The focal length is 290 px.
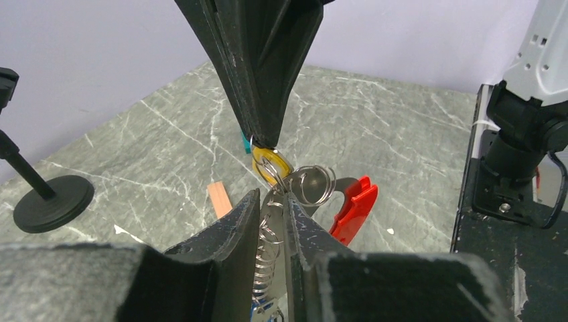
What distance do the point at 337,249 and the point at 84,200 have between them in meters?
0.505

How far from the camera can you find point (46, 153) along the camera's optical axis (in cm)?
57.0

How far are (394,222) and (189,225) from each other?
28.9cm

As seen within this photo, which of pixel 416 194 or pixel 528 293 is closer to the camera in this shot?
pixel 528 293

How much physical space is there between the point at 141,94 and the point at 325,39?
1.606 ft

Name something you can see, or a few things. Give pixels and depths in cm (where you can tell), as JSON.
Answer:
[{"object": "keyring", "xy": [311, 184]}, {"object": "yellow key", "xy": [271, 162], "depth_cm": 14.8}, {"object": "red fob", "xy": [355, 208], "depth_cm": 20.2}]

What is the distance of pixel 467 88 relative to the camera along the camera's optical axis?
0.661m

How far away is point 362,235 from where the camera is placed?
1.264ft

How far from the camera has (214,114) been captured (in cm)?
63.7

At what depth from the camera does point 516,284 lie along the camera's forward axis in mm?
320

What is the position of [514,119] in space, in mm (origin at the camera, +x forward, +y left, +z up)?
(358, -289, 55)

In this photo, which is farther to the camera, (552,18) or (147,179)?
(147,179)

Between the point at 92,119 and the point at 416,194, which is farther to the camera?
the point at 92,119

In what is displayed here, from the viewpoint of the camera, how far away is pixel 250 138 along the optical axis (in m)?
0.133

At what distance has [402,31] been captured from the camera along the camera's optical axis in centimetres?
65.3

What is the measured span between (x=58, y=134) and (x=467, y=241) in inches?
29.16

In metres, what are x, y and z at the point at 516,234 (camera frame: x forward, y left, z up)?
(0.365, -0.297, -0.091)

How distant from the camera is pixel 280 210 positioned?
0.524ft
